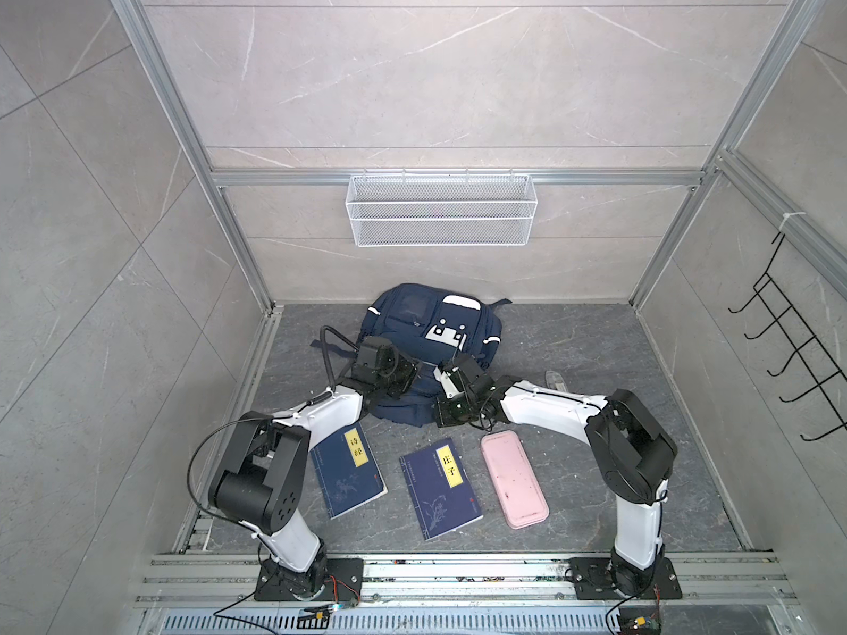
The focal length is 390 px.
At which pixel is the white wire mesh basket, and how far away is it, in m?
(460, 215), 0.901 m
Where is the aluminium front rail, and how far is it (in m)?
(360, 590), 0.738 m
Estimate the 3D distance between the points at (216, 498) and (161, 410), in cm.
44.1
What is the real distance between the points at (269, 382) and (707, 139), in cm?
122.7
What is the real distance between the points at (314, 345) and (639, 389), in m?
0.91
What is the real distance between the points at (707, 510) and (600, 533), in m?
0.25
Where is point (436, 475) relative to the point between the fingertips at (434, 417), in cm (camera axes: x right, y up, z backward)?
0.6, -12.0, 5.6
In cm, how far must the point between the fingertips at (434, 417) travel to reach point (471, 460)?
13.2
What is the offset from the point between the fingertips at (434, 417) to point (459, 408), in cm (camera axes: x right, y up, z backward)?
5.3, 4.4, 12.4
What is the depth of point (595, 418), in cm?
52.2
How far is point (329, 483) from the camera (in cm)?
86.2
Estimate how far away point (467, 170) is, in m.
0.92
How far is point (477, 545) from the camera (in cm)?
79.4
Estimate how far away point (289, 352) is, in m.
1.12
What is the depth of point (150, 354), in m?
0.76
